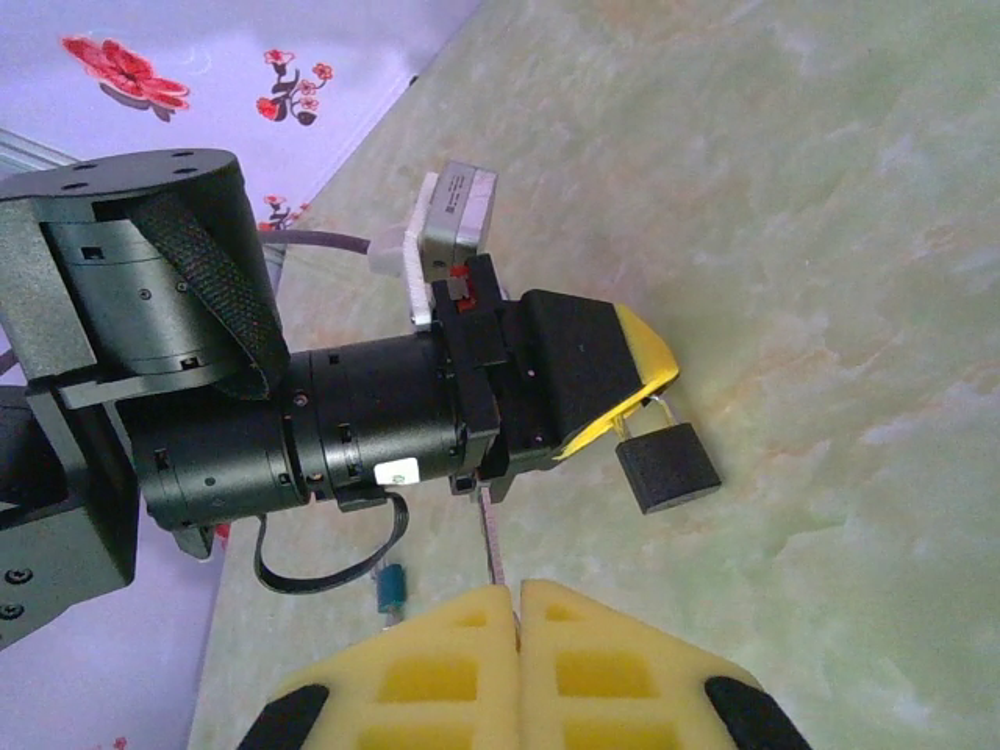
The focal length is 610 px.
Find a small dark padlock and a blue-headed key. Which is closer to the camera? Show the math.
Small dark padlock: at (669, 467), depth ≈ 23.1 cm
Blue-headed key: at (391, 591), depth ≈ 38.4 cm
Comparison: 23.1 < 38.4
Closer to the camera: small dark padlock
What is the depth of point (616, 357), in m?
0.227
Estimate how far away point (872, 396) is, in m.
0.200
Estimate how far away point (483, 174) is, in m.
0.253
